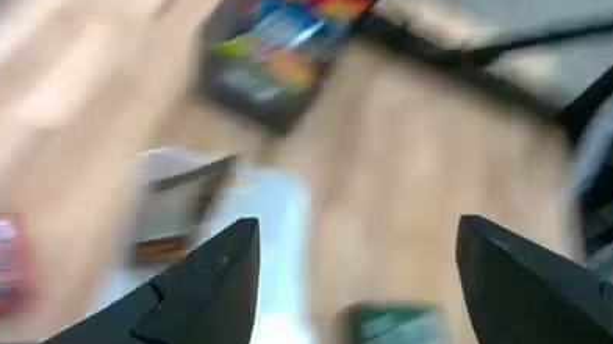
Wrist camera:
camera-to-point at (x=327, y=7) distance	0.537 metres
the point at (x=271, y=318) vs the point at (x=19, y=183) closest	the point at (x=271, y=318)
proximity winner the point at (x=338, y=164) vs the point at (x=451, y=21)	the point at (x=338, y=164)
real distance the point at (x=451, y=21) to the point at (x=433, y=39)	0.100 metres
